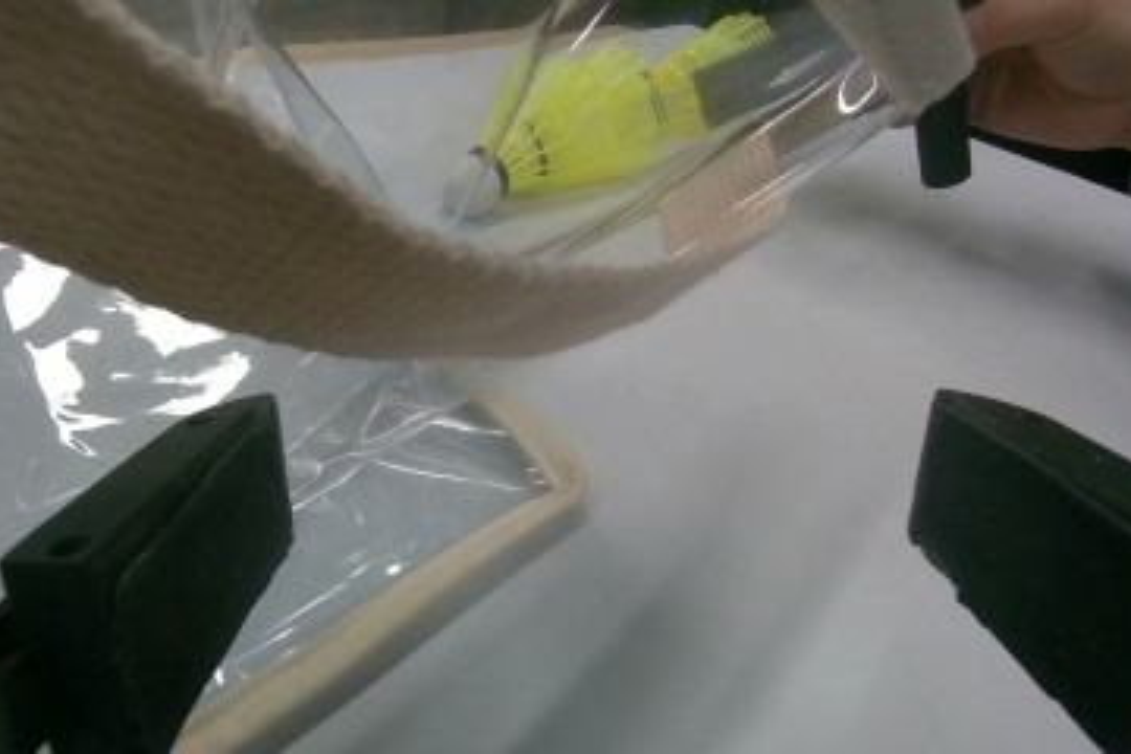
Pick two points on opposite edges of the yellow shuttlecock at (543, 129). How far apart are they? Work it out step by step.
True span ~ 4.6 cm
Opposite edges: (532, 85), (559, 186)
Apparent span = sqrt((559 - 532)**2 + (186 - 85)**2) = 105 px
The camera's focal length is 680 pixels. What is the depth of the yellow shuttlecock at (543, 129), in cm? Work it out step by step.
Distance from the camera = focal length * true span / apparent span = 680 * 4.6 / 105 = 29.8 cm
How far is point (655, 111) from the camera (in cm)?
31.9
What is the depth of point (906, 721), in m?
0.156
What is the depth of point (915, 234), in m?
0.370
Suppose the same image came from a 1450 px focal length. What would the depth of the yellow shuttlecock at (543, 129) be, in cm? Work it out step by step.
Distance from the camera = focal length * true span / apparent span = 1450 * 4.6 / 105 = 63.5 cm
